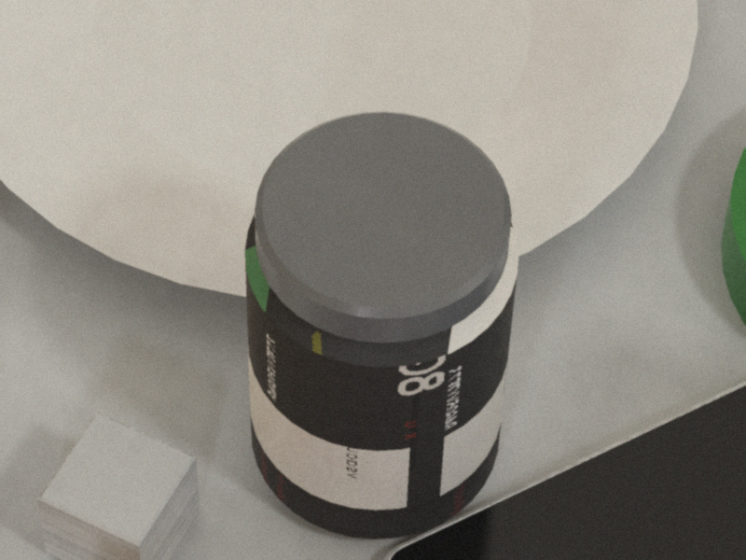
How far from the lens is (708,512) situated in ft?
2.569

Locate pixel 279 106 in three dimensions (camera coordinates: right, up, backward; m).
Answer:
(-0.030, 0.055, -0.870)

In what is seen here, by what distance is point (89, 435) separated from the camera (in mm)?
766

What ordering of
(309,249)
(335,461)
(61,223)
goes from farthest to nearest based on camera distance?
1. (61,223)
2. (335,461)
3. (309,249)

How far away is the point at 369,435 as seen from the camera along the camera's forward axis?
73.3 centimetres

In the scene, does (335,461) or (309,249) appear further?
(335,461)

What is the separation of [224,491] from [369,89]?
15.3 centimetres

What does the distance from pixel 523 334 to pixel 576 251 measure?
3.6 centimetres

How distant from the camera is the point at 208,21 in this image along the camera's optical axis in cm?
89.0

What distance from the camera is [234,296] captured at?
0.833 meters

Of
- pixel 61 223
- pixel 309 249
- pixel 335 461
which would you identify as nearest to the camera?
pixel 309 249

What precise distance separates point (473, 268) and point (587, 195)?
0.143 meters

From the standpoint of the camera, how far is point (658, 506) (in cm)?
78.4

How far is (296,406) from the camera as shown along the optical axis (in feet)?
2.412

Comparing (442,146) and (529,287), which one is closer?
(442,146)

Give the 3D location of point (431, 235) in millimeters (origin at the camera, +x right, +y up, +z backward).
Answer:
(15, 11, -705)

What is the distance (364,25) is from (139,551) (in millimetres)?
220

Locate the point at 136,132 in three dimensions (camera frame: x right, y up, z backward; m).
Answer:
(-0.075, 0.047, -0.862)

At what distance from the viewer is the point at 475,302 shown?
2.310 ft

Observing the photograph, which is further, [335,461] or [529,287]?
[529,287]

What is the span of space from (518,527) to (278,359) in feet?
0.326

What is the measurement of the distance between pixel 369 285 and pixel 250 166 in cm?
16.9

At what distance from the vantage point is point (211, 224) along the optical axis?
0.834 m
